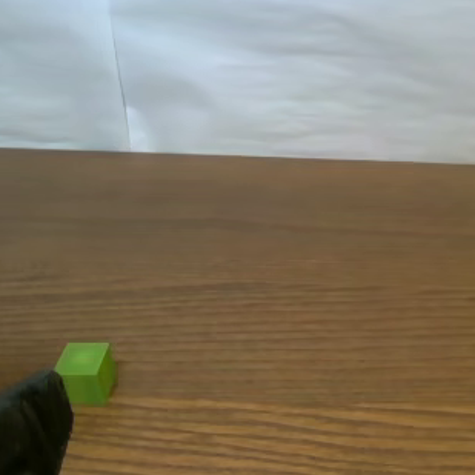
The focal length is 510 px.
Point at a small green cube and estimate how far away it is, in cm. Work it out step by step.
Position in the image: (85, 366)
Opposite edges: (86, 343), (86, 403)
Span in the image = 403 − 343 = 60 px
Physical span ≈ 3.6 cm
Distance = focal length × physical span ÷ span in the image = 510 × 3.6 ÷ 60 = 30.6 cm
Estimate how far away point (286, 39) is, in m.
0.556
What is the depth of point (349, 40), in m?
0.556
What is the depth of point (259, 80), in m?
0.583
